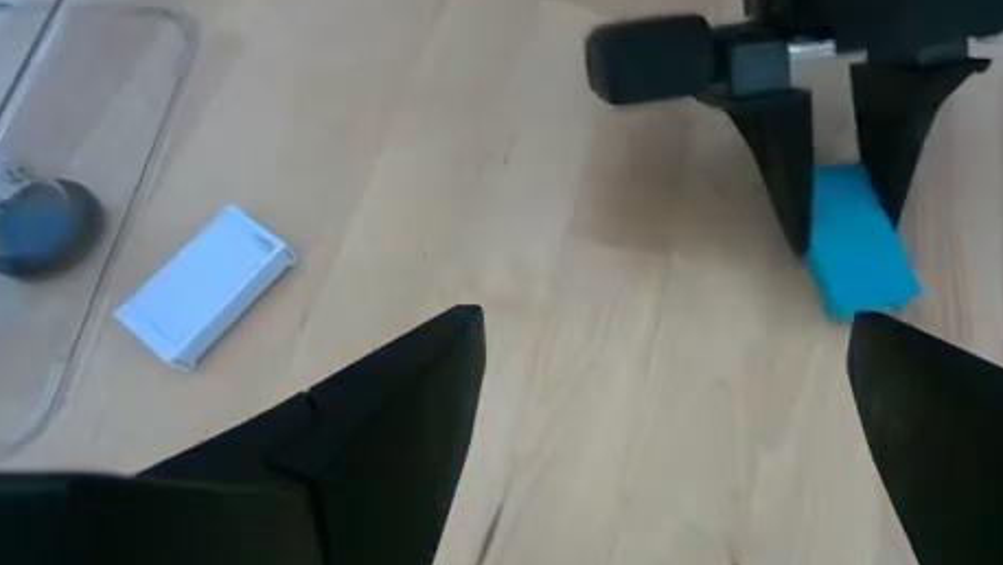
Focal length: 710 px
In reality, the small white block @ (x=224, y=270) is 1.4 in wide.
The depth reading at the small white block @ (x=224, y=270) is 11.3 in.
